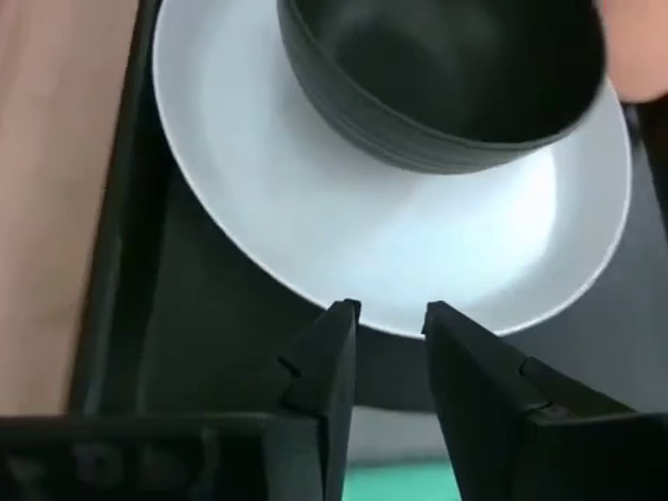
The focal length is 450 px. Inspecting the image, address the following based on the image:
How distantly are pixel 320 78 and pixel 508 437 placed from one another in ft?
0.463

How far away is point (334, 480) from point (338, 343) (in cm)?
2.3

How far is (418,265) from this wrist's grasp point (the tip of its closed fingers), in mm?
117

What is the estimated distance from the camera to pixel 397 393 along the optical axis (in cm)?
20.5

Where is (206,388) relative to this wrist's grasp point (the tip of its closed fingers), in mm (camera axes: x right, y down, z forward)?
(-67, 38, 78)

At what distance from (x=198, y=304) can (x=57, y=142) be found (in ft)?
0.312

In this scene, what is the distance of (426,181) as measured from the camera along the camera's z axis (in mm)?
242

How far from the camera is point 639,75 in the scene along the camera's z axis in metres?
0.278

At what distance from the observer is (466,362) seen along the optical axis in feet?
0.241

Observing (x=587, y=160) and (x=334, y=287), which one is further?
(x=587, y=160)

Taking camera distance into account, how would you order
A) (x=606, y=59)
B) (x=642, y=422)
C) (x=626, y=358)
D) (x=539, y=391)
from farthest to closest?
1. (x=626, y=358)
2. (x=606, y=59)
3. (x=539, y=391)
4. (x=642, y=422)

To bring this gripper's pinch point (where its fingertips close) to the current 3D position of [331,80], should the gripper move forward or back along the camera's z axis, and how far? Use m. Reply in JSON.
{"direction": "forward", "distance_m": 0.053}

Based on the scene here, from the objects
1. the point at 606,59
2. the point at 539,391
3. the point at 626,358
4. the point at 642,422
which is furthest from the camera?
the point at 626,358

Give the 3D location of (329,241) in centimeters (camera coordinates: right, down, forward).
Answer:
(-0.2, -0.4, 21.4)

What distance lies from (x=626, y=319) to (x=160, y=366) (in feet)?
0.818

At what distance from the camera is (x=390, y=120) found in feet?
0.531

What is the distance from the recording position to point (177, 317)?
0.193m

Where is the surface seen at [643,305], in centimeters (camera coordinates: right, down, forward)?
(18.5, 3.3, 26.0)

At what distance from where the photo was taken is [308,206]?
0.219 meters

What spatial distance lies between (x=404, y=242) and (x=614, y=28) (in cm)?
19.5

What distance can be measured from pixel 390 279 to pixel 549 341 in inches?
3.83

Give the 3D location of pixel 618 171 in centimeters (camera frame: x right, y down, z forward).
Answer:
(16.4, -4.5, 25.1)

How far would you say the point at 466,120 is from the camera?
0.236m

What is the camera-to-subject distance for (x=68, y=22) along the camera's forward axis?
0.223 m

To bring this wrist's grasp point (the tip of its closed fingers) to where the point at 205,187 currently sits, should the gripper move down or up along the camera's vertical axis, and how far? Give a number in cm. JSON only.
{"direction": "up", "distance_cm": 4.5}

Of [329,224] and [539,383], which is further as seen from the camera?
[329,224]

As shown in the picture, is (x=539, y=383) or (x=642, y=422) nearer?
(x=642, y=422)
